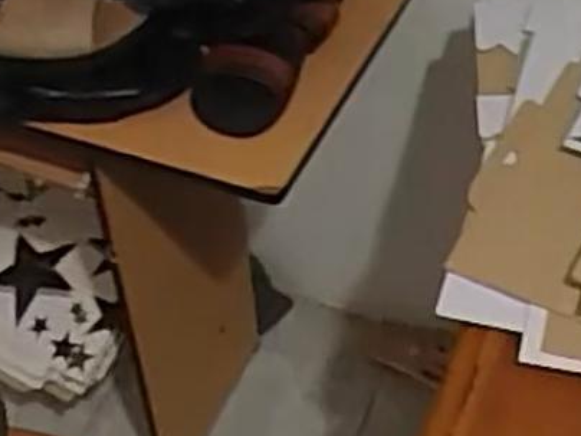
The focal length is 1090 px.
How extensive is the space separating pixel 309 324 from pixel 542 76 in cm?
93.7

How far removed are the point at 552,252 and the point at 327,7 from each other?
0.466m

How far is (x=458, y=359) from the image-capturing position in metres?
0.933

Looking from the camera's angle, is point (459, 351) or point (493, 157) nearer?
point (459, 351)

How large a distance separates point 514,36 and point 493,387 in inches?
16.61

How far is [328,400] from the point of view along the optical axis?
1811 mm

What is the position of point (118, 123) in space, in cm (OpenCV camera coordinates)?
(-17.9, -10.0, 114.7)

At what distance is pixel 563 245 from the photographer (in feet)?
3.046

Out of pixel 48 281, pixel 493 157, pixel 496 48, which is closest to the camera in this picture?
pixel 493 157

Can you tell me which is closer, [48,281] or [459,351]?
[459,351]

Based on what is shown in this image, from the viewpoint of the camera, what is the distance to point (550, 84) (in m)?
1.078

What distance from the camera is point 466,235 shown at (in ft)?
3.205

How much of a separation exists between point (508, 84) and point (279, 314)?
2.958ft

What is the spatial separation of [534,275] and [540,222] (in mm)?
60

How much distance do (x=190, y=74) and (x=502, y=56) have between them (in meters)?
0.338

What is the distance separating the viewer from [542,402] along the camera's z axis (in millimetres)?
899

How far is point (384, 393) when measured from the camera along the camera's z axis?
5.956 ft

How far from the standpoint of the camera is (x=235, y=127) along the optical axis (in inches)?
46.09

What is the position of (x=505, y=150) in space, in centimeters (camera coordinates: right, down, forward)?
(20.6, -6.4, 102.7)

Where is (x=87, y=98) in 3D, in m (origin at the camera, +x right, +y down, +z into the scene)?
(-0.213, -0.126, 1.151)

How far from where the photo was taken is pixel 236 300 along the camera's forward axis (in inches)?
67.95

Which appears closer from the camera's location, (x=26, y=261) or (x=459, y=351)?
(x=459, y=351)

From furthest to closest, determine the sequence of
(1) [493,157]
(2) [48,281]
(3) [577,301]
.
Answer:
(2) [48,281] → (1) [493,157] → (3) [577,301]
